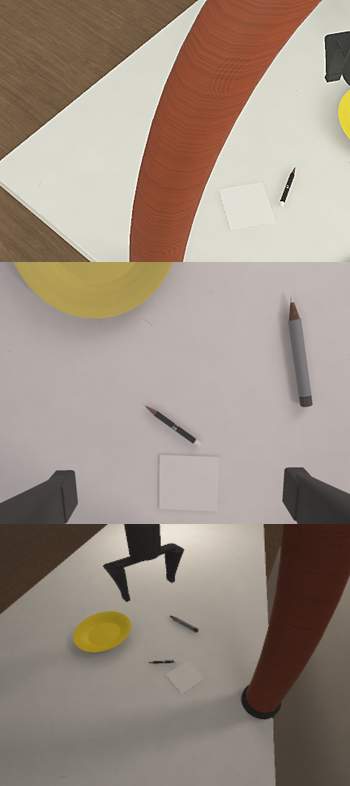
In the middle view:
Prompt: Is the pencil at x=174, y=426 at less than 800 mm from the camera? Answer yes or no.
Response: yes

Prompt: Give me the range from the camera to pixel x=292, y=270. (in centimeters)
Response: Roughly 33.8 cm.

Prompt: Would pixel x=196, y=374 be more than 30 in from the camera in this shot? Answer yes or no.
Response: no

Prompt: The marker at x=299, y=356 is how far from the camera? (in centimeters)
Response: 34.2 cm, roughly.

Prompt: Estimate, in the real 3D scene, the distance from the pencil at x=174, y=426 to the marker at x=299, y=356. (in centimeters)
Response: They're about 17.1 cm apart.

